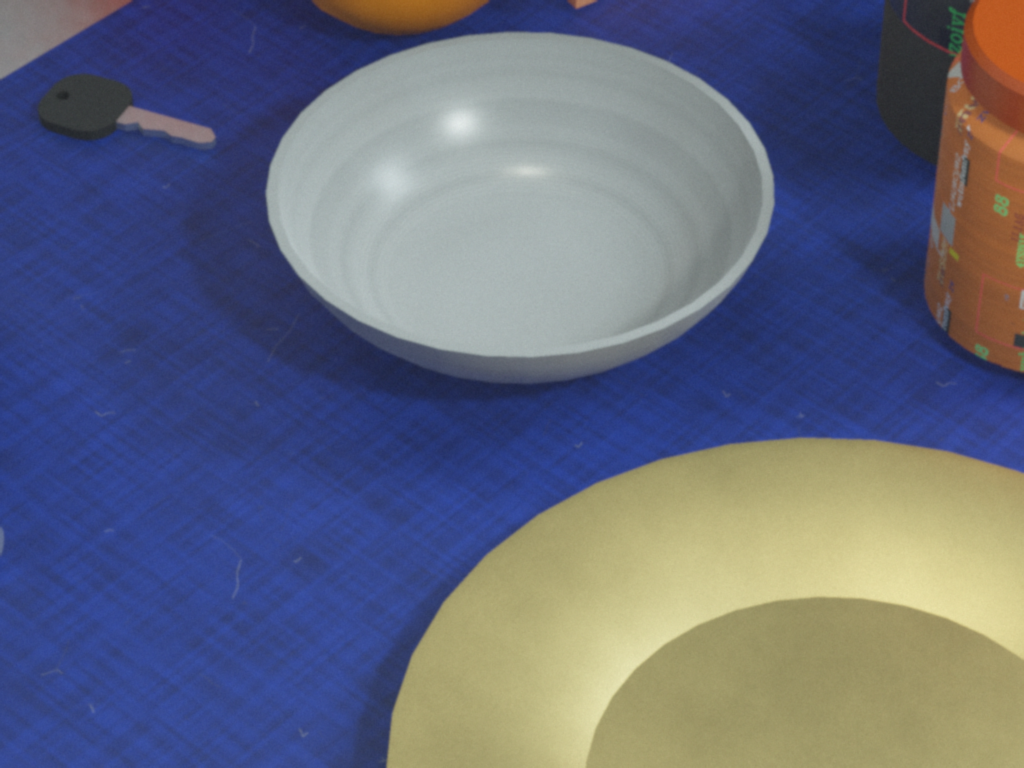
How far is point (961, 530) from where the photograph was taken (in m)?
0.759

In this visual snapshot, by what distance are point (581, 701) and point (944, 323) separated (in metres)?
0.164

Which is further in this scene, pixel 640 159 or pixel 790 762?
pixel 640 159

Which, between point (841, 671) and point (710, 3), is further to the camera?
point (710, 3)

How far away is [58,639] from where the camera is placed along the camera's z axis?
2.459ft

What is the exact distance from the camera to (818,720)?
0.724 meters

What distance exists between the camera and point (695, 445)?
798 mm

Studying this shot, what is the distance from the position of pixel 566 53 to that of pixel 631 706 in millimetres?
219

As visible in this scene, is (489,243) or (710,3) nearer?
(489,243)

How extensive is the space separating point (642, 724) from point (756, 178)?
6.77 inches

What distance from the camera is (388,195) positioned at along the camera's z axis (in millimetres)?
856

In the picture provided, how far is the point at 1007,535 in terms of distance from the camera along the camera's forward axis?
0.757m

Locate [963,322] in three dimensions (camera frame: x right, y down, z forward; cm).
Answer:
(12.0, -1.6, 81.1)

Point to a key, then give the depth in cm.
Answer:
(109, 112), 89.5 cm

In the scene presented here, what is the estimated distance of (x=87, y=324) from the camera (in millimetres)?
833

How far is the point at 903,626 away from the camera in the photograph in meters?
0.746

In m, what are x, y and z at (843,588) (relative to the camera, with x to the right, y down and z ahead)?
(0.082, 0.050, 0.754)

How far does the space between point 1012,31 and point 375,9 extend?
21.0cm
